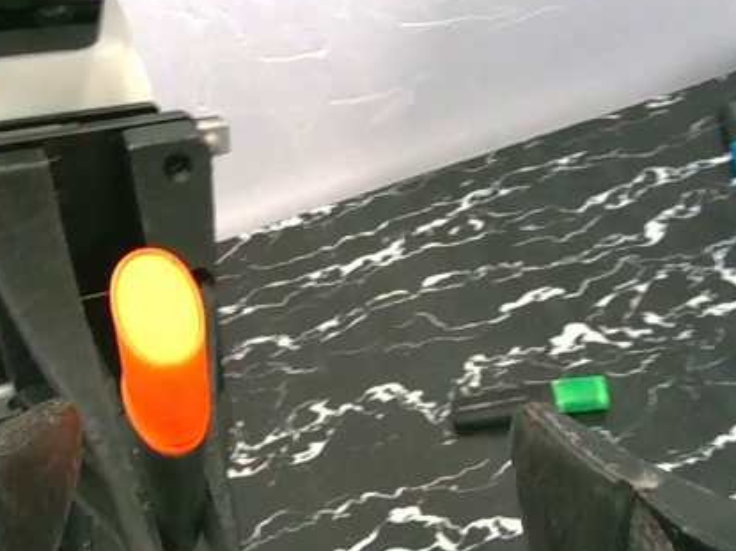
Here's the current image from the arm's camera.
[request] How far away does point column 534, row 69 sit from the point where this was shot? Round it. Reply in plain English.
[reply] I'd estimate 79 cm.
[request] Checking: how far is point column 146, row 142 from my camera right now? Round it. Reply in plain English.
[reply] Depth: 20 cm.
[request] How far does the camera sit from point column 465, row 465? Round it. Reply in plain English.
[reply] I'd say 53 cm.
